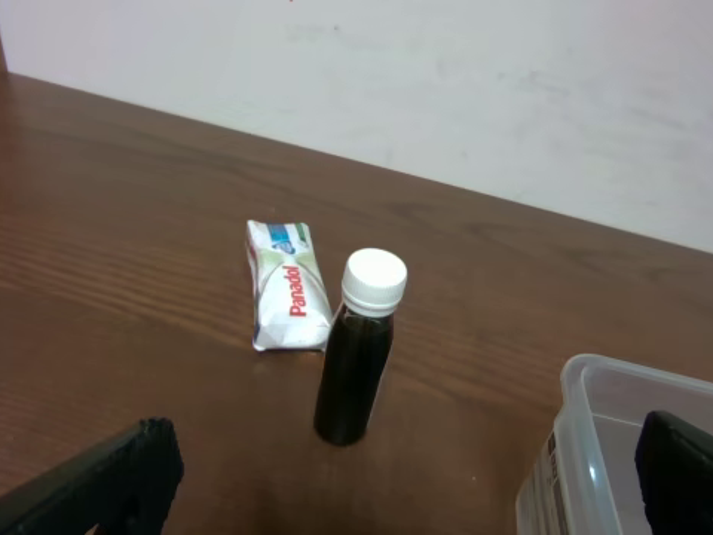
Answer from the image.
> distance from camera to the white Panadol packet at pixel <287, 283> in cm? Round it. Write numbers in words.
thirty-three centimetres
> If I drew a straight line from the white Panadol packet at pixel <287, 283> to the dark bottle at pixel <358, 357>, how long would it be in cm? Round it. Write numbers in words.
eleven centimetres
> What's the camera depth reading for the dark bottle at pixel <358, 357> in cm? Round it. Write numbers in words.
twenty-four centimetres
